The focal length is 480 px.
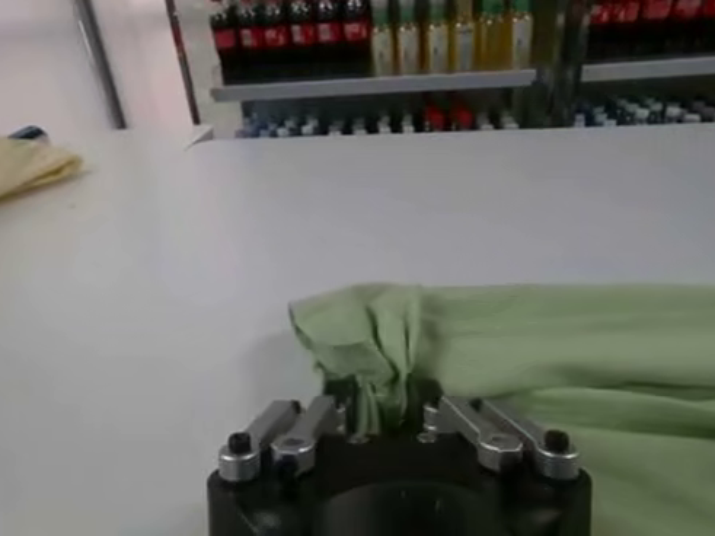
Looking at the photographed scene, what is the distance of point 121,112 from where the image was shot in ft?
6.870

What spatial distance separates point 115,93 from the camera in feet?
6.739

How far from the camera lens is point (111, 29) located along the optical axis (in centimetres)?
194.6

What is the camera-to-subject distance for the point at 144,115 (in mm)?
2142

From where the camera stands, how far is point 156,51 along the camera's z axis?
1993 mm

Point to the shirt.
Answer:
(600, 364)

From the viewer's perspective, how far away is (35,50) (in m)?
1.907

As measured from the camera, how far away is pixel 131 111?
213.0cm
